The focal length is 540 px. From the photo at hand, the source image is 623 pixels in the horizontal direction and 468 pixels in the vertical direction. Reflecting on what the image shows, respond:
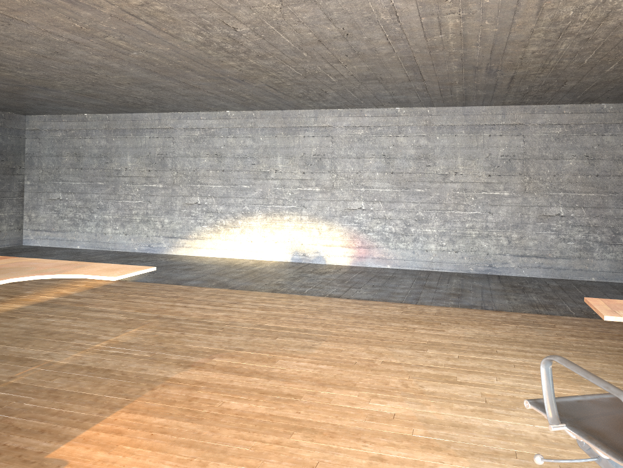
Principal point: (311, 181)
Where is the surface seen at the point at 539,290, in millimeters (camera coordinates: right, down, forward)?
(2984, 1420, 7032)

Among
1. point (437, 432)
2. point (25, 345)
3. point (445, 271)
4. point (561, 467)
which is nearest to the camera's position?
point (561, 467)

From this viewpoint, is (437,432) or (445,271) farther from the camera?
(445,271)

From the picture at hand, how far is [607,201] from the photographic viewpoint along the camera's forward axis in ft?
25.7

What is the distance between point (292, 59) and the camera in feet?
18.1

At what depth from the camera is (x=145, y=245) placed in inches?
392

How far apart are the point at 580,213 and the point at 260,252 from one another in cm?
511

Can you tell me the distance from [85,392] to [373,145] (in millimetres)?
6414

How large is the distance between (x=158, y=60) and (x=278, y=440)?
14.1 ft

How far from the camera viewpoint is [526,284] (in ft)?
24.3

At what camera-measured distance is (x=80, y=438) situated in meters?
2.54

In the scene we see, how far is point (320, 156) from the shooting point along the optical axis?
29.7 feet

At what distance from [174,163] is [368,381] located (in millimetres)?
7239

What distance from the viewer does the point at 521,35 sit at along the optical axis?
449 centimetres

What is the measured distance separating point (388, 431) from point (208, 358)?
153 cm

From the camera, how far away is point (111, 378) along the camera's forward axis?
3.33 m

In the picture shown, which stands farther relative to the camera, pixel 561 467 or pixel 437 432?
pixel 437 432

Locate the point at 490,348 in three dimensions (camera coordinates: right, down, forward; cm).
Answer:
(137, 128, 412)

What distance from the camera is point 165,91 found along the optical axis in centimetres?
758

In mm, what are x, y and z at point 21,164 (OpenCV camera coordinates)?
(-5768, -348, 10685)

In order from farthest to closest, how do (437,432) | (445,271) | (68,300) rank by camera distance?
1. (445,271)
2. (68,300)
3. (437,432)

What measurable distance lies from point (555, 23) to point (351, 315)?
3.06m

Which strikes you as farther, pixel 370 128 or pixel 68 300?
pixel 370 128
